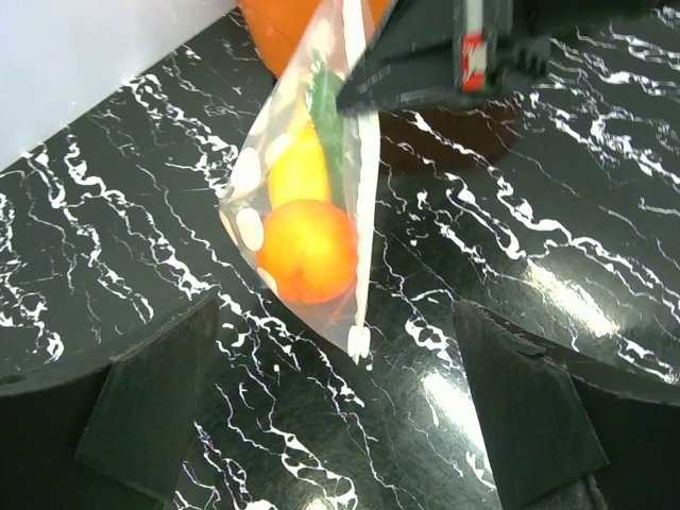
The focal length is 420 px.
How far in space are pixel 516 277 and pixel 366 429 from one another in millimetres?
207

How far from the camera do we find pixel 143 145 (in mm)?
523

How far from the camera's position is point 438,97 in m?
0.186

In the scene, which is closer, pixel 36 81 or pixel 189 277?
pixel 189 277

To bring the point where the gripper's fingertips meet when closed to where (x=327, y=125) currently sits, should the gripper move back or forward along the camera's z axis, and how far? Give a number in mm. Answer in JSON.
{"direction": "forward", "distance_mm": 99}

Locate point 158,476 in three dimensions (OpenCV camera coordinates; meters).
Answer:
(-0.047, 0.056, 0.106)

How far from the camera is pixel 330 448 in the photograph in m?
0.371

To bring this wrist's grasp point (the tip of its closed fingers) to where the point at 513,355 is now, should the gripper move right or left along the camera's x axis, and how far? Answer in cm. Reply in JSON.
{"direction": "right", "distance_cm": 4.5}

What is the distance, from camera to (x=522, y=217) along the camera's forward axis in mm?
434

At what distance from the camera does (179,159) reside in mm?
508

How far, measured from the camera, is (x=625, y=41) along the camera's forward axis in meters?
0.503

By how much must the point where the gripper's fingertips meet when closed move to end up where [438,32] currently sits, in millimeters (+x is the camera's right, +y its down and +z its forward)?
(45, -121, 35)

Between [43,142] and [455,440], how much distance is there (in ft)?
2.015

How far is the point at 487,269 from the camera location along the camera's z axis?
417 mm

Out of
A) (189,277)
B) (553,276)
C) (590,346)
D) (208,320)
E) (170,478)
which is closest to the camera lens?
(170,478)

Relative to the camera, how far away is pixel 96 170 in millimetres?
516

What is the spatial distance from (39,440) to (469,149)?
18.75 inches

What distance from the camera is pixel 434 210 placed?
44.7 centimetres

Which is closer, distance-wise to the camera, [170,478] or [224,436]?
[170,478]

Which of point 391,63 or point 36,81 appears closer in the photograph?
point 391,63

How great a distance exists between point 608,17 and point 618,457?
0.534 ft

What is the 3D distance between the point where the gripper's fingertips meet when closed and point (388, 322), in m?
0.267

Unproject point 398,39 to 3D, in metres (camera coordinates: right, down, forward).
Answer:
(0.028, -0.106, 0.199)

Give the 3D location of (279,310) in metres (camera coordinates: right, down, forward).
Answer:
(-0.063, 0.053, 0.424)

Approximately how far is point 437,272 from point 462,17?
0.947 feet

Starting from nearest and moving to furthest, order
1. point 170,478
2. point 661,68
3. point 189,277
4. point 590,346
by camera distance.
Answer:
point 170,478 → point 590,346 → point 189,277 → point 661,68

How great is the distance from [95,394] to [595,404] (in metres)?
0.090
